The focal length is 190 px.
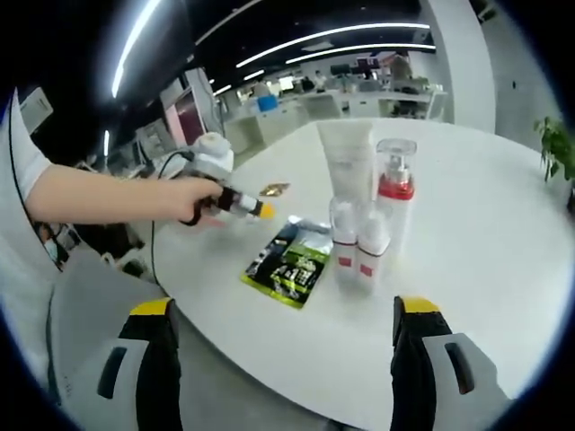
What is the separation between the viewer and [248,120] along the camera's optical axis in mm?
3201

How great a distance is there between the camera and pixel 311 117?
1952mm

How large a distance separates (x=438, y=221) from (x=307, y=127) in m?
0.908

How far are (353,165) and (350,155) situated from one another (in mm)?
11

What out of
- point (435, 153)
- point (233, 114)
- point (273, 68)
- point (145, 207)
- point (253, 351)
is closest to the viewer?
point (253, 351)

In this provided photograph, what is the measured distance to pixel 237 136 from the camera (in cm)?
338.4

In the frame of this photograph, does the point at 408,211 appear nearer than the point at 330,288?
Yes

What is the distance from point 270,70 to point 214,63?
152.3cm

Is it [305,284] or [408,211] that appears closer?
[408,211]

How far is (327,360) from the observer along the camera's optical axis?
160 mm

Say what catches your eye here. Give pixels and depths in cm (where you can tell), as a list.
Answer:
- tall white tube (349, 160): 18.1 cm
- red band (396, 190)
- white table (467, 269)

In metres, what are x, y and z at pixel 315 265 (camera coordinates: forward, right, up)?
(0.268, 0.046, -0.071)

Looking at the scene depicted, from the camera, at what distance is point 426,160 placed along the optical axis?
0.413 meters

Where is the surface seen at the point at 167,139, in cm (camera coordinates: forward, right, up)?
(372.5, -283.8, 187.2)

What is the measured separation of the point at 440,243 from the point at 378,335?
174 mm

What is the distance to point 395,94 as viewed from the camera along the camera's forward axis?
1.985m

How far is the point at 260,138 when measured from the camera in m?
3.360

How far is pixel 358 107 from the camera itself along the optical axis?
1.923 m
